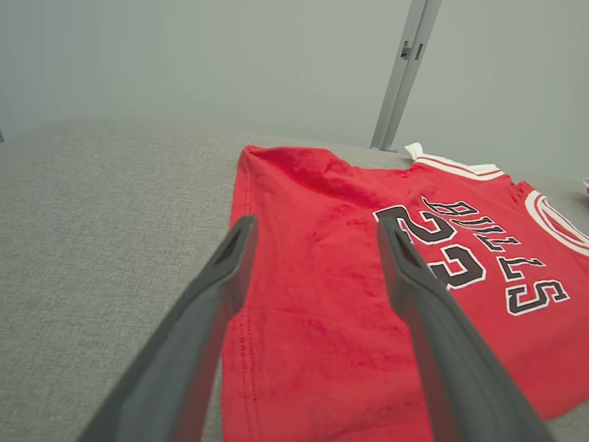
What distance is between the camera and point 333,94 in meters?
0.68

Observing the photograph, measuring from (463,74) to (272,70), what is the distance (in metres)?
0.45

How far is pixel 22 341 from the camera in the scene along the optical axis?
6.81 inches

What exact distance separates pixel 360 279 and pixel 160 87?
648 millimetres

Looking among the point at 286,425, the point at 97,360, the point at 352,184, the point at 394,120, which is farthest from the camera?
the point at 394,120

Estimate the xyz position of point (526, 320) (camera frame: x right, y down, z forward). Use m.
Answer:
(0.173, 0.075, 0.211)

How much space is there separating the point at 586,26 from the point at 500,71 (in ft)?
0.69

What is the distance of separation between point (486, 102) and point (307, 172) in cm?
66.9

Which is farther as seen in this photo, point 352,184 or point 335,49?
point 335,49

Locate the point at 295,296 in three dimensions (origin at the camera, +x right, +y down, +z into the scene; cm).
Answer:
(0.1, 5.3, 20.8)

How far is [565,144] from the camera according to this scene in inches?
31.04

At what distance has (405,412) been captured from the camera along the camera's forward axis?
6.39 inches

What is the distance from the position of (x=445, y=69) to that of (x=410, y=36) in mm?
124

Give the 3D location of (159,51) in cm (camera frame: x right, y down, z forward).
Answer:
(-28.2, -35.4, 61.0)

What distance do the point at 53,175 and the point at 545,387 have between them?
17.35 inches

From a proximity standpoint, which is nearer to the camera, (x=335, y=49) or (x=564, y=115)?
(x=335, y=49)

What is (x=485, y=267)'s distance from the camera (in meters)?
0.24

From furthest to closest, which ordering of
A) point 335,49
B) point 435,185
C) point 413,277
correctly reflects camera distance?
point 335,49 > point 435,185 > point 413,277

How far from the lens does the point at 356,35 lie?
1.997 feet

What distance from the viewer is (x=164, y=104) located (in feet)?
2.22

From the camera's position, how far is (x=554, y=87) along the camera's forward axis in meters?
0.69

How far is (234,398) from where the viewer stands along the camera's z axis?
0.524 feet

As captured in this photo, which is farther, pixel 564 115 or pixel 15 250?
pixel 564 115
